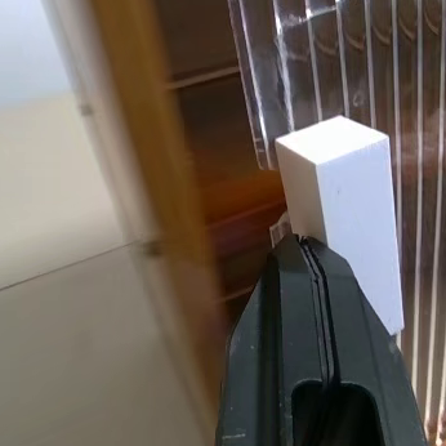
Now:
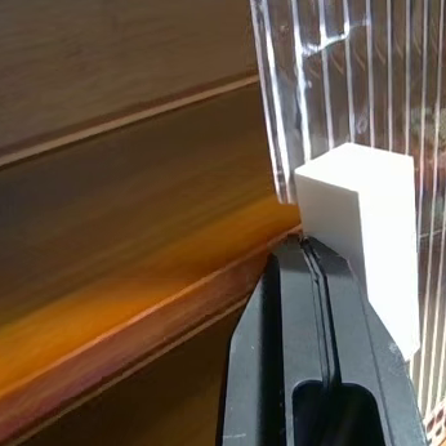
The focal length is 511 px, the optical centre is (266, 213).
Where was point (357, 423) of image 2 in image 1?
on the gripper
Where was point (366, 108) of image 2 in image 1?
moved
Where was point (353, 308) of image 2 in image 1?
on the gripper
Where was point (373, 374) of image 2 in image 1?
on the gripper
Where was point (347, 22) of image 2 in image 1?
moved
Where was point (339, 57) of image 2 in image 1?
moved
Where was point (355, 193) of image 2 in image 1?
moved
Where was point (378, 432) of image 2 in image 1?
on the gripper
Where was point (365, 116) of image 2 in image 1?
moved
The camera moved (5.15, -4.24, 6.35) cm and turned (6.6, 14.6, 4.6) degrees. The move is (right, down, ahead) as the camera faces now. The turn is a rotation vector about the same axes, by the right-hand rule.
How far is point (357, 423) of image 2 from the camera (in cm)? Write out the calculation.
In image 1: it moves with the camera, so can't triangulate
Estimated depth ≈ 7.1 cm
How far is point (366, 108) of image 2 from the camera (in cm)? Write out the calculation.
In image 1: it moved, so can't triangulate
Estimated depth ≈ 11.6 cm
